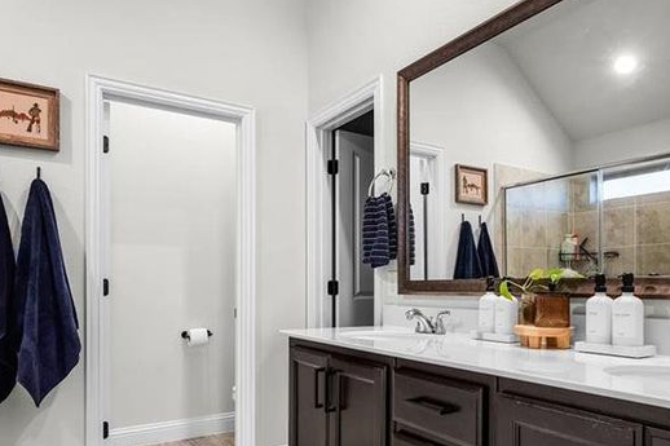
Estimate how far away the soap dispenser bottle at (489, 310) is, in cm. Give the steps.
Opposite edges: (490, 278), (485, 335)
True span ≈ 20.6 cm
Span in the image = √((490 − 485)² + (335 − 278)²) = 57 px
Focal length ≈ 510 px
Distance = focal length × true span / span in the image = 510 × 20.6 / 57 = 184.3 cm
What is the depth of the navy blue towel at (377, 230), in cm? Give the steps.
Opposite edges: (379, 194), (379, 267)
True span ≈ 35.0 cm
Span in the image = 267 − 194 = 73 px
Distance = focal length × true span / span in the image = 510 × 35.0 / 73 = 244.5 cm
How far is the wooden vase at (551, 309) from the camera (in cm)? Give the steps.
Opposite edges: (533, 309), (570, 309)
True span ≈ 11.7 cm
Span in the image = 570 − 533 = 37 px
Distance = focal length × true span / span in the image = 510 × 11.7 / 37 = 161.3 cm
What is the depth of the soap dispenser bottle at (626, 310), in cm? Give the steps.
Opposite edges: (628, 273), (628, 346)
True span ≈ 20.2 cm
Span in the image = 346 − 273 = 73 px
Distance = focal length × true span / span in the image = 510 × 20.2 / 73 = 141.1 cm
